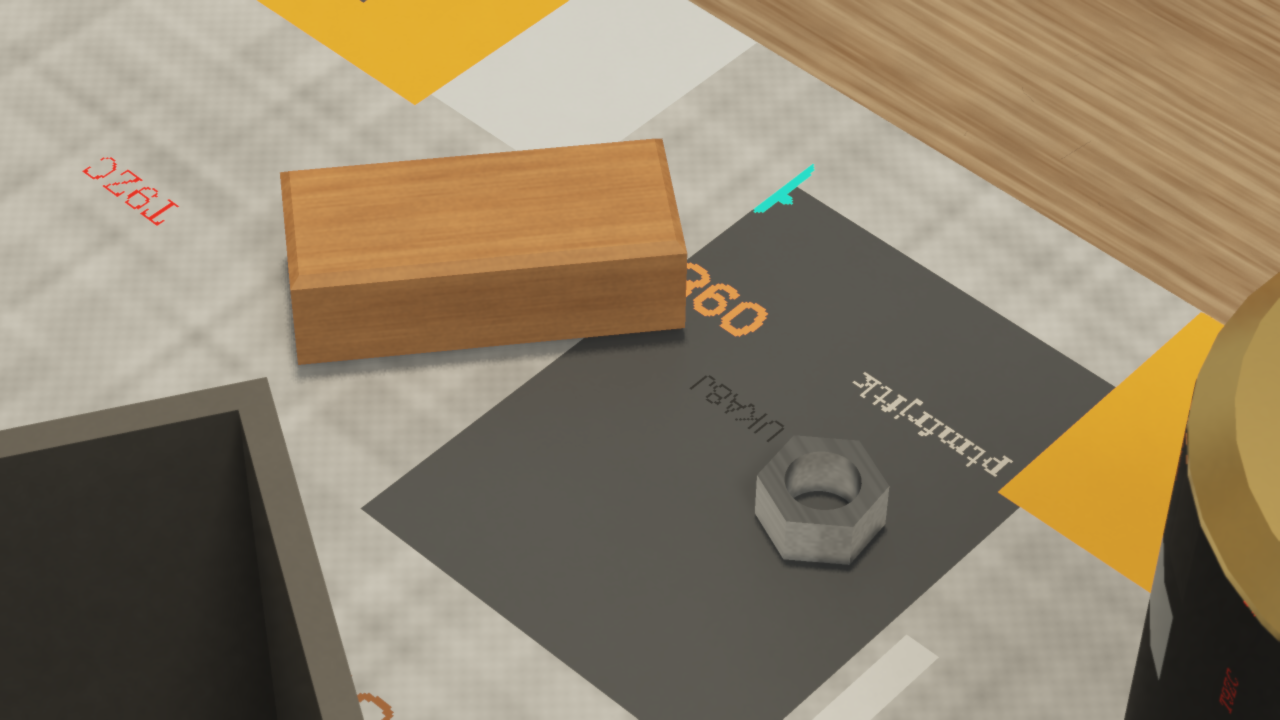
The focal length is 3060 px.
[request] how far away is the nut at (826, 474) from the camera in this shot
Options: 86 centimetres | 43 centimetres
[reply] 43 centimetres
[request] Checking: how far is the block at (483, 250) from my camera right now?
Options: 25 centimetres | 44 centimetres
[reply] 44 centimetres
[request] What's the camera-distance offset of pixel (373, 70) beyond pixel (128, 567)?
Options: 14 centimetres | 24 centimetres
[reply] 14 centimetres
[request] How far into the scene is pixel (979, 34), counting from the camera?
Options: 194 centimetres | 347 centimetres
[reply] 194 centimetres
